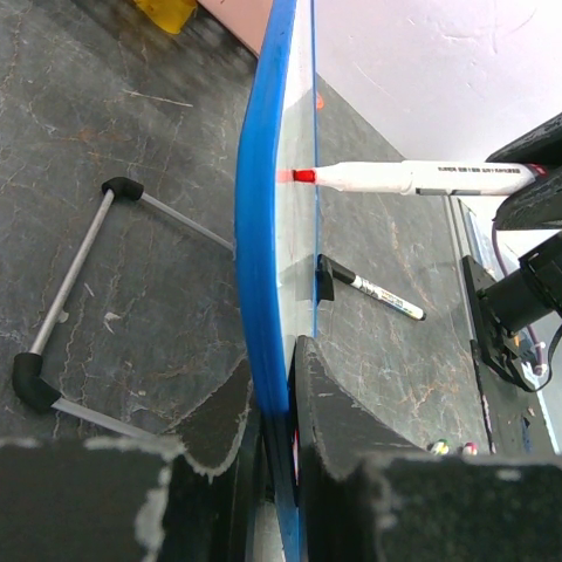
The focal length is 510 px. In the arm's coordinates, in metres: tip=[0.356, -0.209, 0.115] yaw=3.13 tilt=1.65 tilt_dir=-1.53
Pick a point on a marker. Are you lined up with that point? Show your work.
Marker: pixel (343, 274)
Going straight down, the gripper lands at: (125, 476)
Offset right in the image ≈ 0.145 m
Offset up in the image ≈ 0.213 m
Image right, in the arm's axes = (cos(yaw), sin(yaw)) = (cos(3.13), sin(3.13)) = (-1.000, 0.012)
Image up, in the arm's axes = (-sin(yaw), cos(yaw)) = (-0.012, -1.000)
Move = offset right × image right + offset up × image up = 0.145 × (-1.000, 0.012) + 0.213 × (-0.012, -1.000) = (-0.148, -0.211) m
Goal = tip + move = (0.356, -0.209) + (-0.148, -0.211) = (0.208, -0.420) m
Length of the move = √((-0.148)² + (-0.211)²) = 0.258 m
Lined up (within 0.02 m)? 0.258 ≥ 0.02, so no
